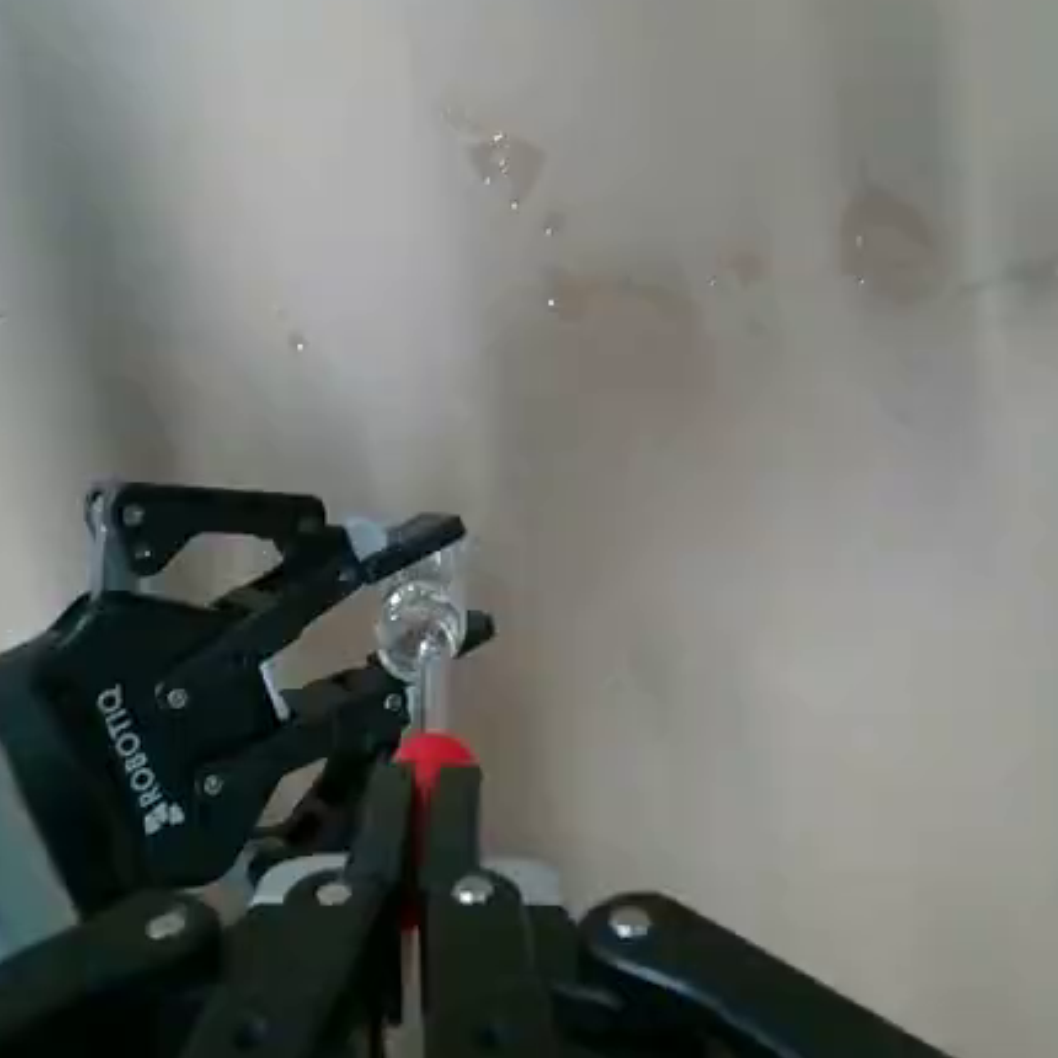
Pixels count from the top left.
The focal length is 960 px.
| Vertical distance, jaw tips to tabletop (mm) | 254 |
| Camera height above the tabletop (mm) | 378 |
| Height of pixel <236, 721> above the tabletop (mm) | 193 |
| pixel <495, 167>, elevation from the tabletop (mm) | 0 |
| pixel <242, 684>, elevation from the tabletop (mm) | 189 |
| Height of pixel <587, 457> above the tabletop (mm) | 0 |
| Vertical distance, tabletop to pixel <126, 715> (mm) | 213 |
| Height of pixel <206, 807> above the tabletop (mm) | 205 |
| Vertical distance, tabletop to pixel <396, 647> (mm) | 170 |
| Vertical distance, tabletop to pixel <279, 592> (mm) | 168 |
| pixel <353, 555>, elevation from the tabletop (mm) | 148 |
